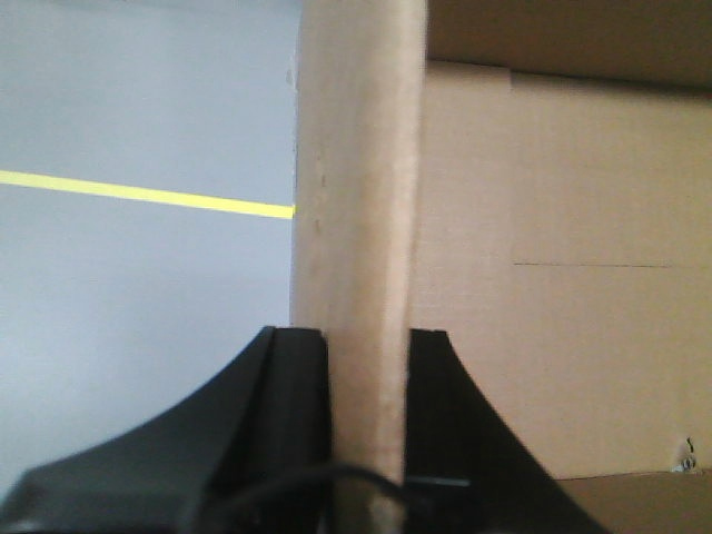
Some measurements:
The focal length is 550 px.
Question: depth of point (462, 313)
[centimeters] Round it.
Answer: about 32 cm

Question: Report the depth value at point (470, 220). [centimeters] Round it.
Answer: about 33 cm

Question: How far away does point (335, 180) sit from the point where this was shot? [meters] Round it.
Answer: about 0.12 m

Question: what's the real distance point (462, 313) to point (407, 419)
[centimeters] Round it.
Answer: about 25 cm

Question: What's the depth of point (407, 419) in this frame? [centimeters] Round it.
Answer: about 8 cm

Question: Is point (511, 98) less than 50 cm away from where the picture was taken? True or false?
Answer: true

